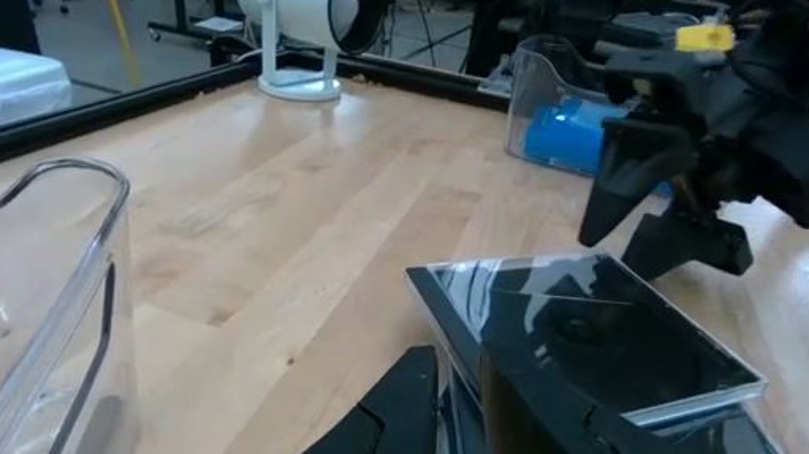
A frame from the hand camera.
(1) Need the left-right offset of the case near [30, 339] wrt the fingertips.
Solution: Left by 7.7 inches
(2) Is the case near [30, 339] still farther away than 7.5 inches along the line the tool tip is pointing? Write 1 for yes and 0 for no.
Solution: 0
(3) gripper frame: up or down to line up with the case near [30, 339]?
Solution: Down
